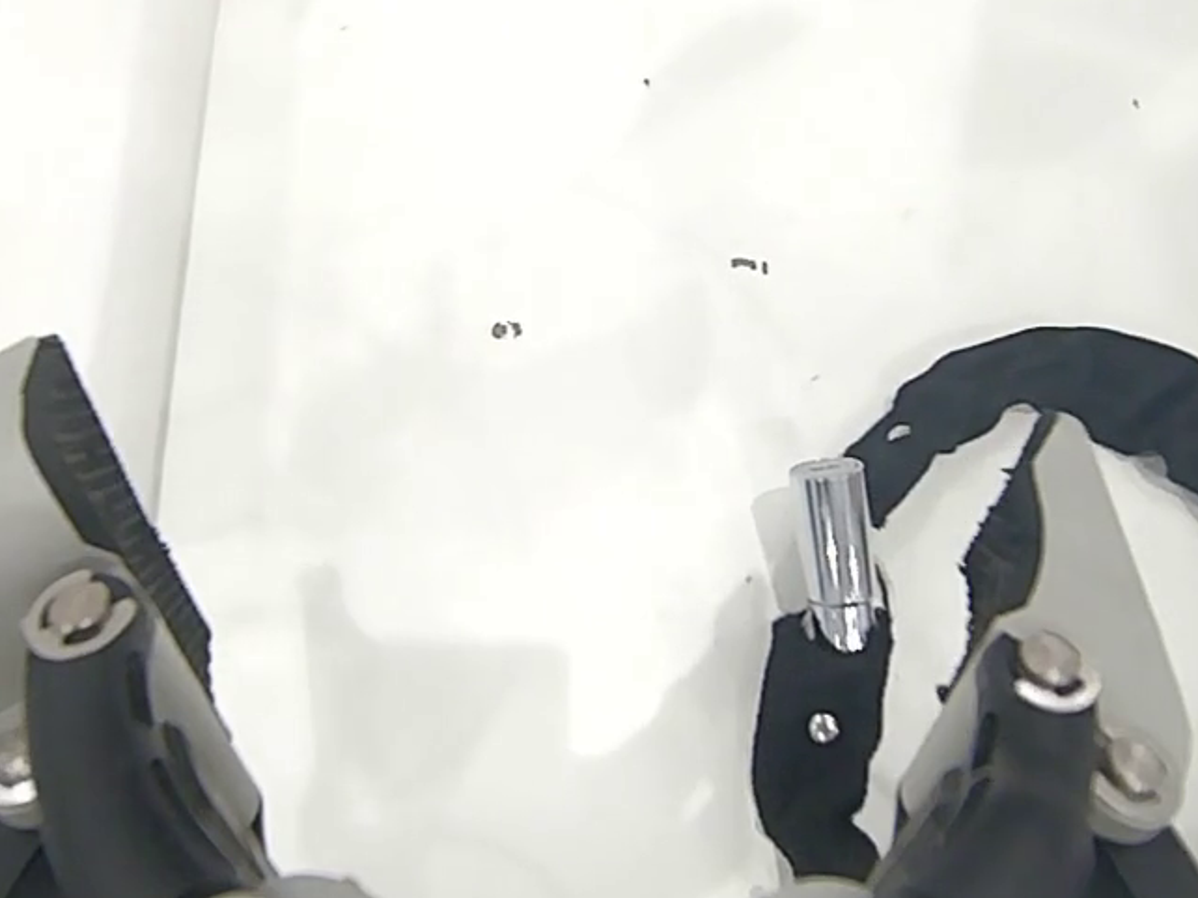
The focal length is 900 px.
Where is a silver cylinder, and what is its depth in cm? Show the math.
Position in the image: (833, 497)
Opposite edges: (827, 460), (848, 651)
Span in the image = sqrt((848 - 827)^2 + (651 - 460)^2) = 192 px
Actual span: about 4.9 cm
Depth = focal length * actual span / span in the image = 900 * 4.9 / 192 = 23.0 cm
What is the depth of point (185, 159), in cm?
29.3
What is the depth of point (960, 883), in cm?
6.7
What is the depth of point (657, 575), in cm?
25.7
